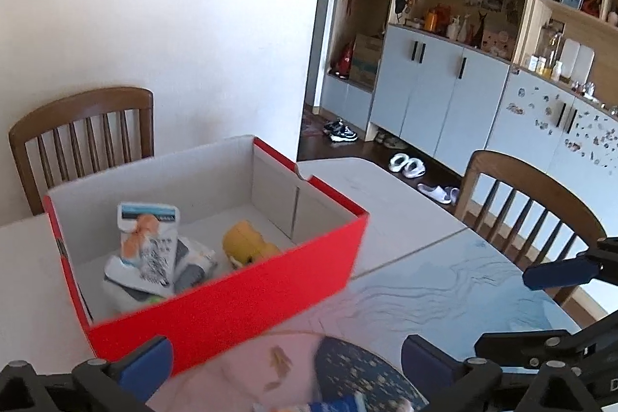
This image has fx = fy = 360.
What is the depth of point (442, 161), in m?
2.210
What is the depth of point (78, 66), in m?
0.827
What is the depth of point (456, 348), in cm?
36.9
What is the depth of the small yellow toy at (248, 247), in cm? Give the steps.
Real span ≈ 4.9 cm
Edge pixels: (232, 267), (260, 234)
Span in the image = sqrt((260 - 232)^2 + (267 - 234)^2) = 43 px
Distance = focal length * real span / span in the image = 360 * 4.9 / 43 = 41.0 cm
